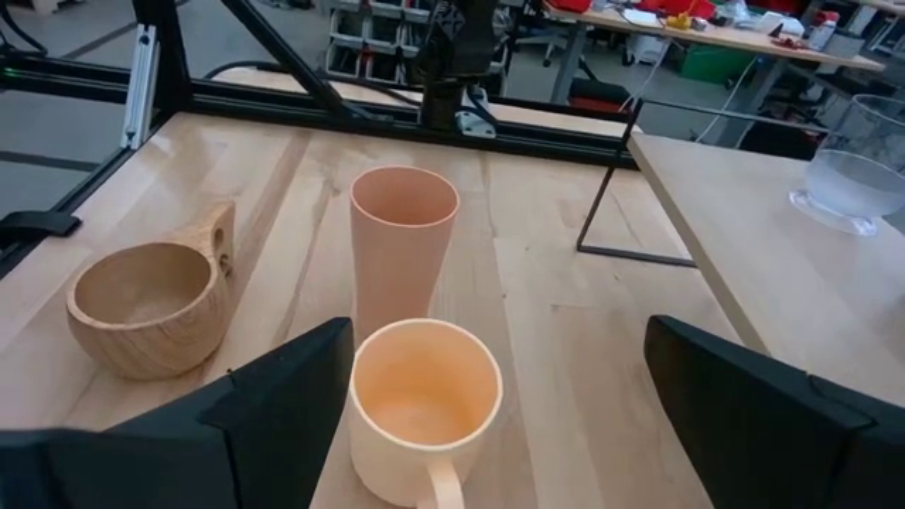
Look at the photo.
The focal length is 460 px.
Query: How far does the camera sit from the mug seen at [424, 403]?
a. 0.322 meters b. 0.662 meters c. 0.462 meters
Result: a.
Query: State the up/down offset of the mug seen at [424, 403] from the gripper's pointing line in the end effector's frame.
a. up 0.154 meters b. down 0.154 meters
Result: b.
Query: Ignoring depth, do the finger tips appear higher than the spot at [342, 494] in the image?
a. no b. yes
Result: b.
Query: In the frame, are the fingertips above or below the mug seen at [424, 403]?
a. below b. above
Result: b.
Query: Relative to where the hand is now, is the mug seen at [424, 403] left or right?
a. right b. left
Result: b.
